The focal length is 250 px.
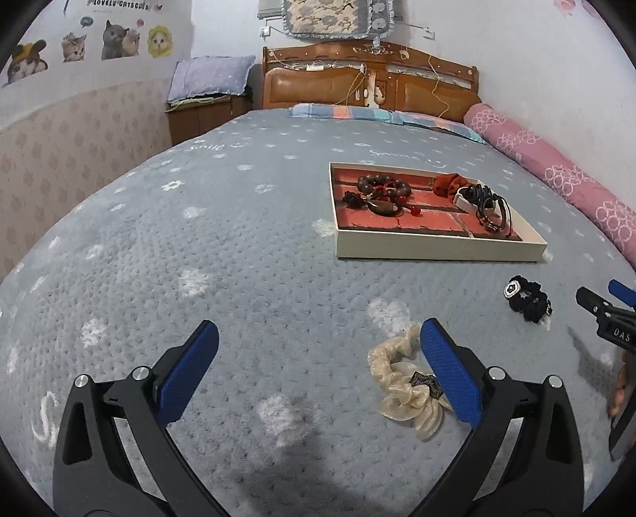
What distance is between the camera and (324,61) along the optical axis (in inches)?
58.77

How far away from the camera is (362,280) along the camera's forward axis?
240 mm

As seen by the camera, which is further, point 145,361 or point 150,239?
point 150,239

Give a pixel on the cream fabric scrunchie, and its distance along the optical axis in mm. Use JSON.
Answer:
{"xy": [402, 392], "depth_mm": 122}

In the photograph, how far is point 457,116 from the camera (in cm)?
145.2

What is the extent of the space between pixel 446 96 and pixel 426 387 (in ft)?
6.736

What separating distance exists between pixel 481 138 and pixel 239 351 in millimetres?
1756

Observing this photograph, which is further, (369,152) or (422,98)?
(422,98)

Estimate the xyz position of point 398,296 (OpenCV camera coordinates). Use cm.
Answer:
(7.6, 4.1, 22.3)

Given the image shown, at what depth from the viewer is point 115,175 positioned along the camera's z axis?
1.083m

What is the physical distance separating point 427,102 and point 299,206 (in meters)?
1.771

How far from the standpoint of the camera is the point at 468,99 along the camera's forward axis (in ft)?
4.580

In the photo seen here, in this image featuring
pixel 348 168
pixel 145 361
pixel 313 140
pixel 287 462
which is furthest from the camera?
pixel 313 140

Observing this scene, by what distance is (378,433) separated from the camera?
0.124m

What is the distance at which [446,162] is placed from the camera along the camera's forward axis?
2.162 ft

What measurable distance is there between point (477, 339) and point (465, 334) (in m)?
0.014

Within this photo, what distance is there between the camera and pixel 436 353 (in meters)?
0.094

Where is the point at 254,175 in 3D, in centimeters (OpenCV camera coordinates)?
(-12.5, -15.3, 45.9)
